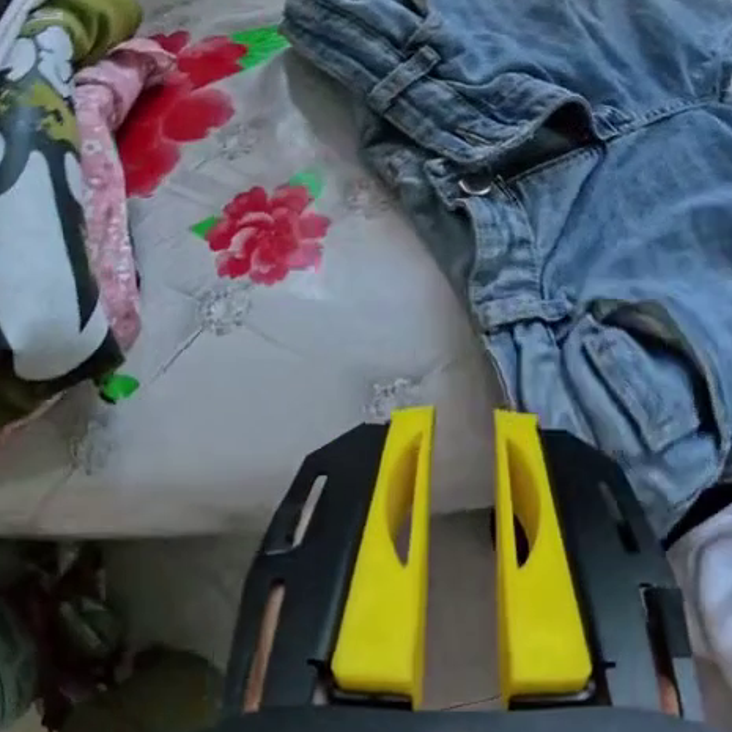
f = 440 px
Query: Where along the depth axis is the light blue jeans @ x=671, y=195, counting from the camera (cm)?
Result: around 25.2cm
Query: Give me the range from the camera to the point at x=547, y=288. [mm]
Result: around 232mm
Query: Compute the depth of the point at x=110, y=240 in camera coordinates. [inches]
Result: around 9.5in
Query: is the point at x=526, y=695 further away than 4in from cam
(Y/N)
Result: N
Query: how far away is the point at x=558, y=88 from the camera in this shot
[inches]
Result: around 9.1in
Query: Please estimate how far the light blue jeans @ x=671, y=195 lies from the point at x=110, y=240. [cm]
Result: around 36.4cm
